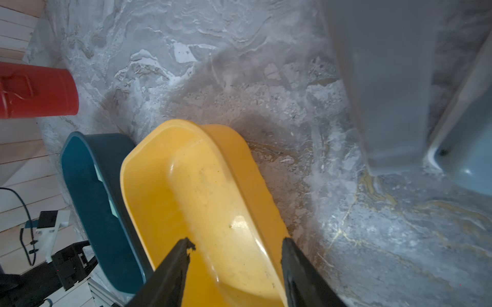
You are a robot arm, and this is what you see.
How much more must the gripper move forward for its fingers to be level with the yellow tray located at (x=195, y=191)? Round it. ~12 centimeters
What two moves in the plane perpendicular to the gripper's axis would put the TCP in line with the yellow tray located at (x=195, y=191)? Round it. Left by 6 centimeters, down by 6 centimeters
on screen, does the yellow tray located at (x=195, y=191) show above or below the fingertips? Above
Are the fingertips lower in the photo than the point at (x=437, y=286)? No
